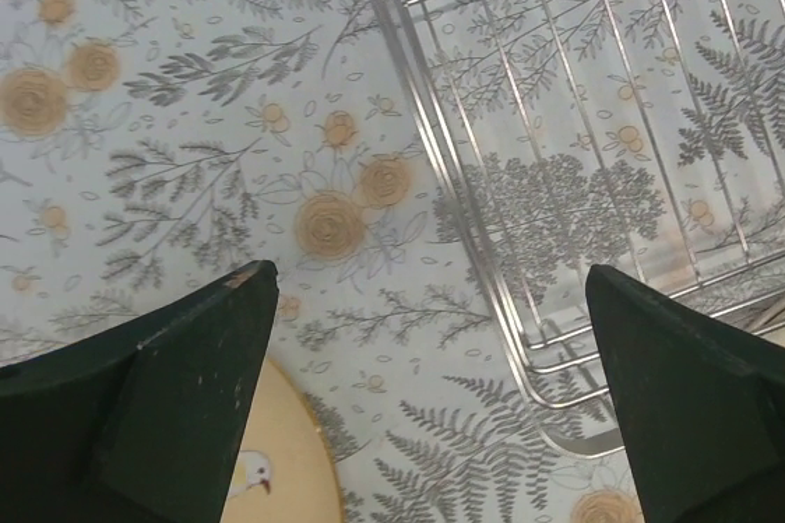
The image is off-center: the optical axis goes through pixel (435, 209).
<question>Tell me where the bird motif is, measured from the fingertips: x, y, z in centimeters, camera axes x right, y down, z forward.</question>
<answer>[-10.2, 12.9, 15.8]</answer>
